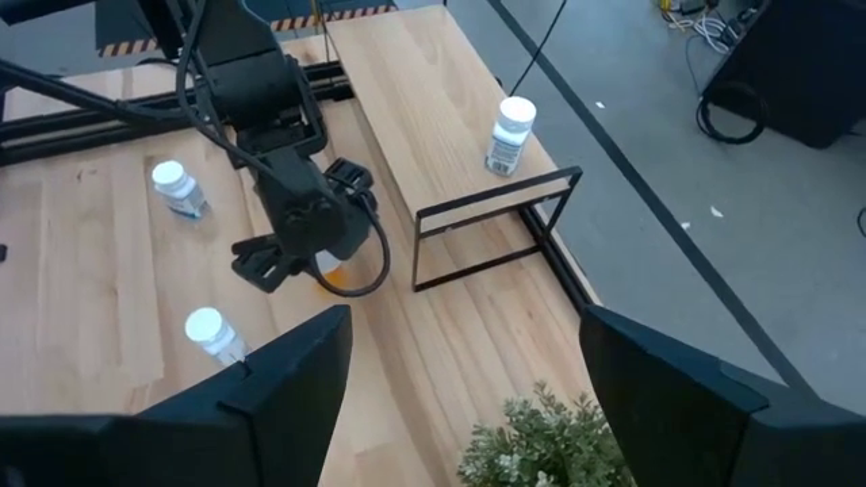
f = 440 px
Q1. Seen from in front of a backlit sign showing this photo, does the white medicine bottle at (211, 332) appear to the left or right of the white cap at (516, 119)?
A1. Left.

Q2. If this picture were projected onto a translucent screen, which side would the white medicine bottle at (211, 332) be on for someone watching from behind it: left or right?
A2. Right.

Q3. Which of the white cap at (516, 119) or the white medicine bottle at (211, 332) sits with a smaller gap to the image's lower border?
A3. The white medicine bottle.

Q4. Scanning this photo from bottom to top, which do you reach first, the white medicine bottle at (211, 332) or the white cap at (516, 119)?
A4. The white medicine bottle.

